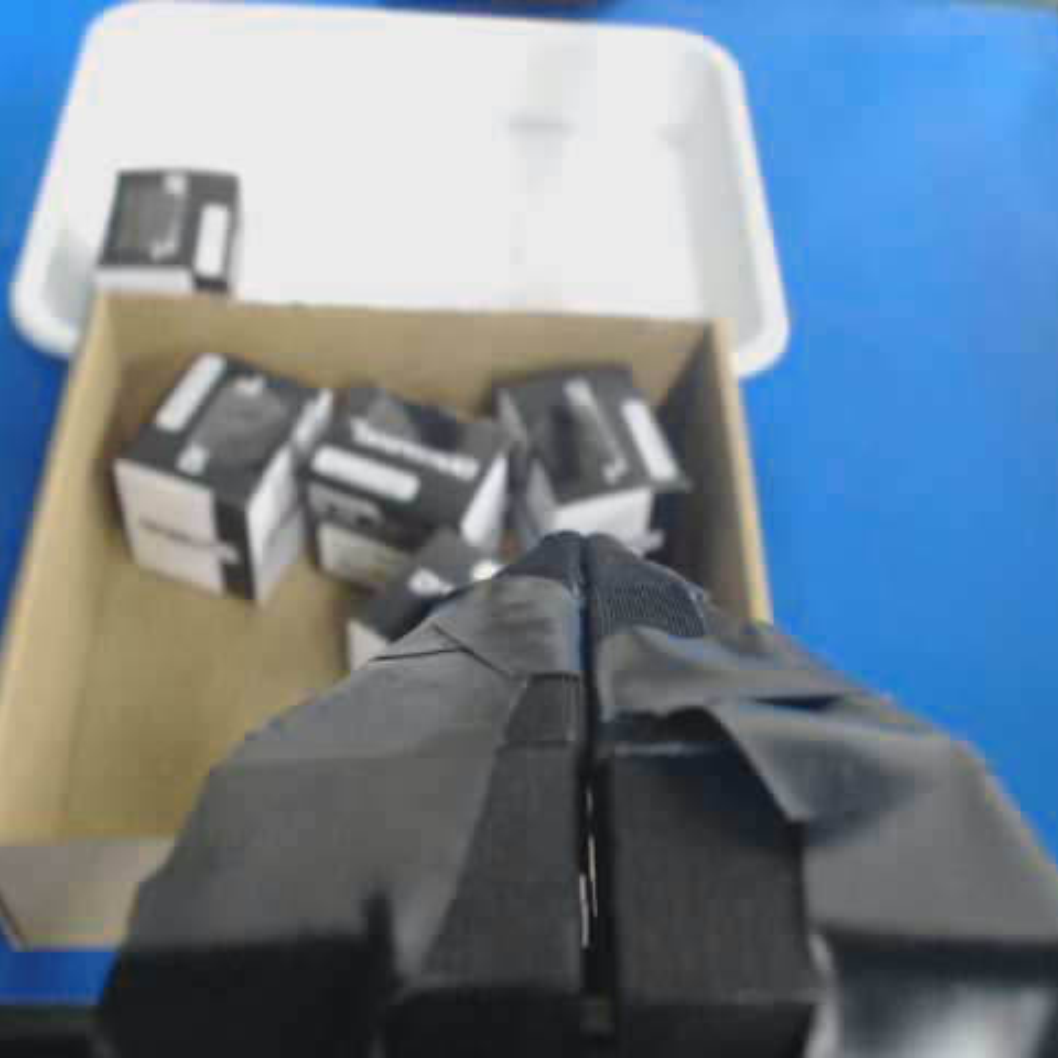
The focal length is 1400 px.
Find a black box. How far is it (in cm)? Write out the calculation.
Location: (208, 486)
Edge pixels: (183, 578), (253, 369)
Size in the image = √((253 − 183)² + (578 − 369)²) = 220 px
Physical size ≈ 7.1 cm
Depth = focal length × physical size ÷ size in the image = 1400 × 7.1 ÷ 220 = 45.2 cm
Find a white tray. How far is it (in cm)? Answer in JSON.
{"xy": [424, 159], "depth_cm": 61.9}
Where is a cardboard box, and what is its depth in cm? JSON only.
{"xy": [135, 673], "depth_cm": 43.2}
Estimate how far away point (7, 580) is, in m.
0.45
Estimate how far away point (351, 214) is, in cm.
58.8
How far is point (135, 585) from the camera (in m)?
0.45
